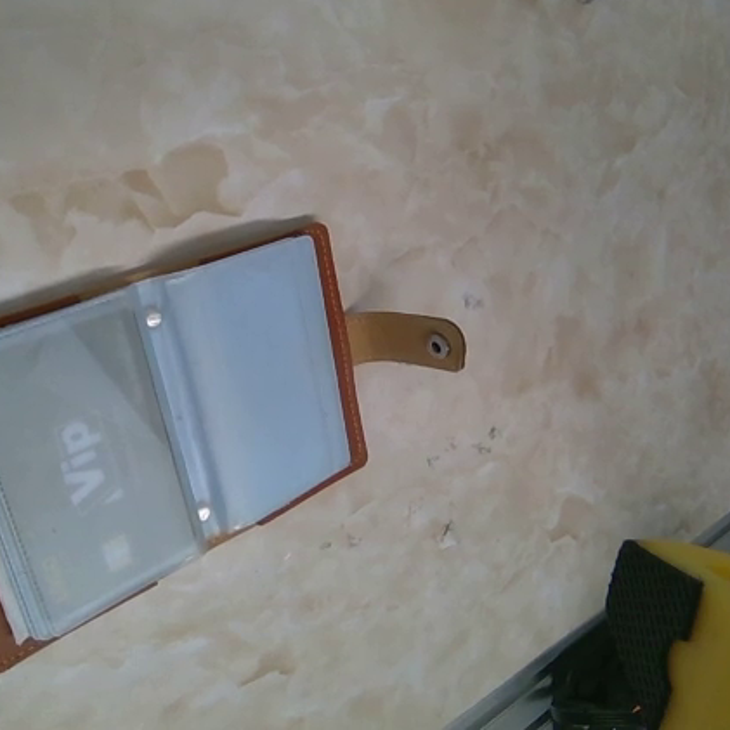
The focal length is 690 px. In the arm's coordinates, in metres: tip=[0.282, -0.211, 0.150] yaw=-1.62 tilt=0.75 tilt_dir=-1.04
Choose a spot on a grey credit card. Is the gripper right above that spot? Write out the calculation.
Grey credit card: at (75, 455)
Where the gripper would land: (5, 412)
Gap right in the picture: about 0.020 m
Gap up in the picture: about -0.015 m
Picture right, in the arm's axes = (cos(yaw), sin(yaw)) = (cos(-1.62), sin(-1.62)) = (-0.049, -0.999)
Picture up, in the arm's axes = (-sin(yaw), cos(yaw)) = (0.999, -0.049)
Move = gap right * picture right + gap up * picture up = 0.020 * (-0.049, -0.999) + (-0.015) * (0.999, -0.049) = (-0.016, -0.019) m
Target = tip + move = (0.282, -0.211) + (-0.016, -0.019) = (0.266, -0.230) m
Length of the move = sqrt((-0.016)^2 + (-0.019)^2) = 0.025 m
Lined up (within 0.02 m)? 0.025 >= 0.02, so no
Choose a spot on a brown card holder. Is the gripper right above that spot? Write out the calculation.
Brown card holder: at (248, 365)
Where the gripper would land: (5, 412)
Gap right in the picture: about 0.083 m
Gap up in the picture: about 0.007 m
Picture right, in the arm's axes = (cos(yaw), sin(yaw)) = (cos(-1.62), sin(-1.62)) = (-0.049, -0.999)
Picture up, in the arm's axes = (-sin(yaw), cos(yaw)) = (0.999, -0.049)
Move = gap right * picture right + gap up * picture up = 0.083 * (-0.049, -0.999) + 0.007 * (0.999, -0.049) = (0.003, -0.083) m
Target = tip + move = (0.282, -0.211) + (0.003, -0.083) = (0.285, -0.294) m
Length of the move = sqrt(0.003^2 + (-0.083)^2) = 0.083 m
Lined up (within 0.02 m)? 0.083 >= 0.02, so no
